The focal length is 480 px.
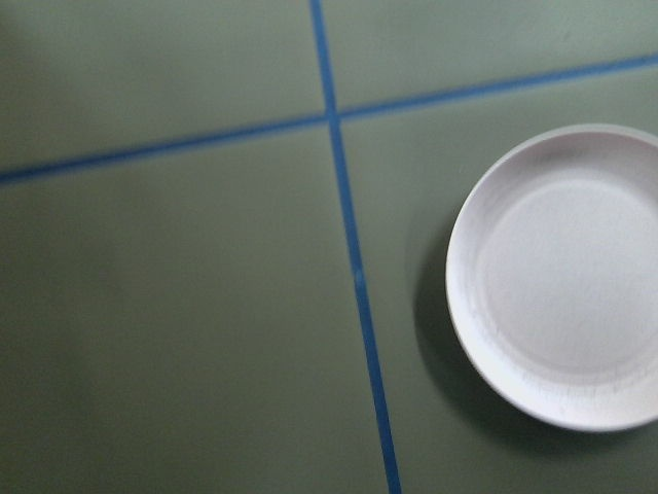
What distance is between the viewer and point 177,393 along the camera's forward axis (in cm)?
39.5

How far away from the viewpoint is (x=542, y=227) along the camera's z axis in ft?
1.27

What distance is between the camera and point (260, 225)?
1.310 feet

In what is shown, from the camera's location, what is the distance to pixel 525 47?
15.67 inches

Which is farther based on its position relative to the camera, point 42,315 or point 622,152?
point 42,315

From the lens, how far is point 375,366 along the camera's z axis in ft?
1.28

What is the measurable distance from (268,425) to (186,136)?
251mm

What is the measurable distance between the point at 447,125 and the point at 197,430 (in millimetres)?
326

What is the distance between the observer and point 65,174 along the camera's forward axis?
1.342 ft

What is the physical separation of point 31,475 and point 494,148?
0.47 metres

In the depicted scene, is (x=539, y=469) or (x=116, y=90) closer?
(x=539, y=469)

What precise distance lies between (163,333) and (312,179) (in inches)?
7.01

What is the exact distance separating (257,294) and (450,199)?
7.04 inches

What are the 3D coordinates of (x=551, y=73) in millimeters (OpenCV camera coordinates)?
(184, -146, 397)

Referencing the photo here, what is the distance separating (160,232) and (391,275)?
0.20 m

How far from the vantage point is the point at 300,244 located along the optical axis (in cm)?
39.7

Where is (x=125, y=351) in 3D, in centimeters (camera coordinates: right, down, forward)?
(-17.0, 8.5, 39.9)

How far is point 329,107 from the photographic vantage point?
1.320 feet

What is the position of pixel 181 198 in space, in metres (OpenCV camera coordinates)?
(-0.125, -0.044, 0.403)

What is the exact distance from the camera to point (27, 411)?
0.40 meters
